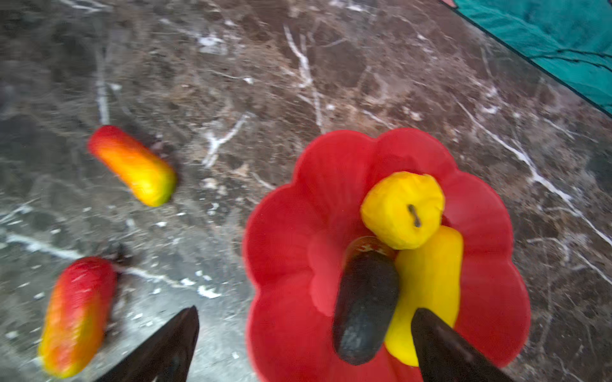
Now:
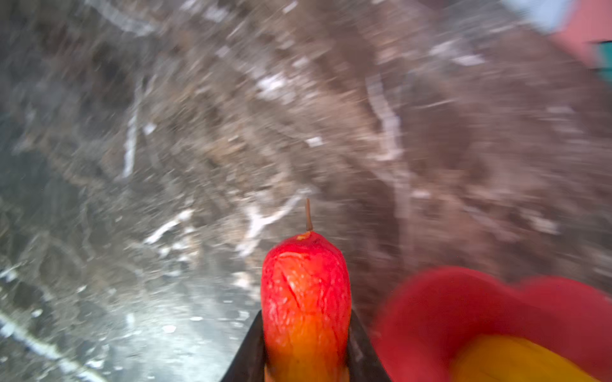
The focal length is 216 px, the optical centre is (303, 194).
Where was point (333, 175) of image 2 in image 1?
[267, 102]
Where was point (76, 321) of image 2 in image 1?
[88, 231]
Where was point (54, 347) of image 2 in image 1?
[75, 251]
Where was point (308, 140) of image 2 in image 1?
[245, 79]
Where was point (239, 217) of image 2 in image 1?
[201, 141]
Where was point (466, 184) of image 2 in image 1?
[362, 96]
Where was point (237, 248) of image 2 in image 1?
[203, 162]
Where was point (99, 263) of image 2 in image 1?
[97, 189]
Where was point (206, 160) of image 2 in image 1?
[168, 104]
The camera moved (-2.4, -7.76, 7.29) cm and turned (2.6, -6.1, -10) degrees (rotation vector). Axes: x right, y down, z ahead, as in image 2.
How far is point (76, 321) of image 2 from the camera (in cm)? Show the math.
Match in image 1: (88, 231)
Lens distortion: small, but non-square pixels can throw off triangulation
Depth by eye ≈ 15.4 cm
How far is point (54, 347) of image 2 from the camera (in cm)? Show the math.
Match in image 1: (75, 251)
Lens distortion: small, but non-square pixels can throw off triangulation
Depth by eye ≈ 15.1 cm
